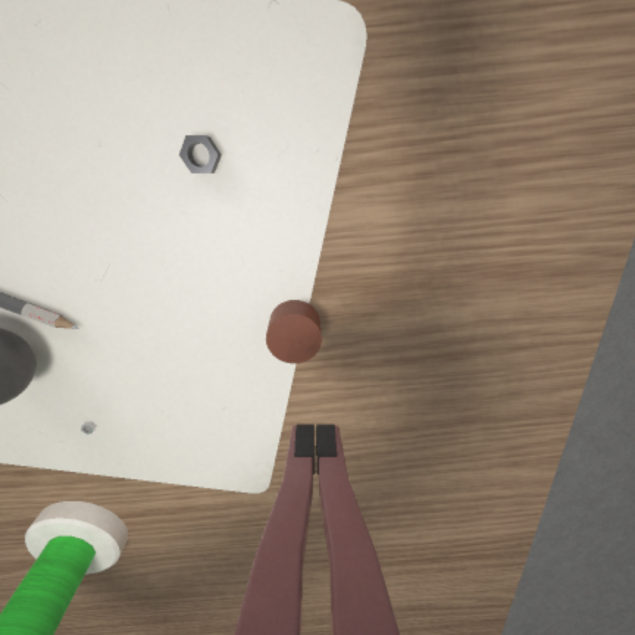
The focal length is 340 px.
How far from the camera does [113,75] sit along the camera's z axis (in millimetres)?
187

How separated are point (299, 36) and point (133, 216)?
141 mm

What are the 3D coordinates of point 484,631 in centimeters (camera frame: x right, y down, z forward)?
(23.5, 44.6, 46.2)

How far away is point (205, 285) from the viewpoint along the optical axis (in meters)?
0.24

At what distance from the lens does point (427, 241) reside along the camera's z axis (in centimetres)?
23.2

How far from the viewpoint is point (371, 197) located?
0.22m

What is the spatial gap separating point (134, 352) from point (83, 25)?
0.639 feet

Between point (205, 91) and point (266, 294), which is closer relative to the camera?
point (205, 91)

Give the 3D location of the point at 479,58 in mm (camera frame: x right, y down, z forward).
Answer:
(88, -142, 192)

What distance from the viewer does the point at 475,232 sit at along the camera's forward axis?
0.757 feet

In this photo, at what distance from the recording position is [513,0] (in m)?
0.18

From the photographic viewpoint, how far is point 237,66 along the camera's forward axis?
18.8cm

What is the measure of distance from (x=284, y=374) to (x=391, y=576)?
321 millimetres

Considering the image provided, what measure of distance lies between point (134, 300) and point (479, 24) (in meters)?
0.27

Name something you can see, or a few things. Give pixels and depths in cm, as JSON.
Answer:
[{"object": "nut", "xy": [188, 158], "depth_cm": 19.6}, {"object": "cylinder", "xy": [294, 331], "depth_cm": 22.6}]

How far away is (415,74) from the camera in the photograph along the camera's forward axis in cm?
19.4

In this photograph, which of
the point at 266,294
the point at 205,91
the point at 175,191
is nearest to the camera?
the point at 205,91
